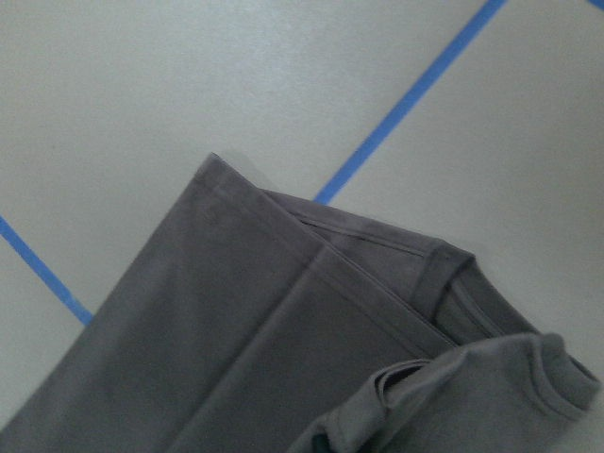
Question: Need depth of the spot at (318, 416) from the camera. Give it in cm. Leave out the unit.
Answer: 28.2

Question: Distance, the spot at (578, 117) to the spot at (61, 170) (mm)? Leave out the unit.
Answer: 367

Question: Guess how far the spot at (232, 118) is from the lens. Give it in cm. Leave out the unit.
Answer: 31.6

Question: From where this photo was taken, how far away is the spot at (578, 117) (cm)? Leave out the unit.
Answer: 27.6

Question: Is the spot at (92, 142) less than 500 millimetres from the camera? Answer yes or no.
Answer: Yes

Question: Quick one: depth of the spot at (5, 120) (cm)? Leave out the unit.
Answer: 35.0

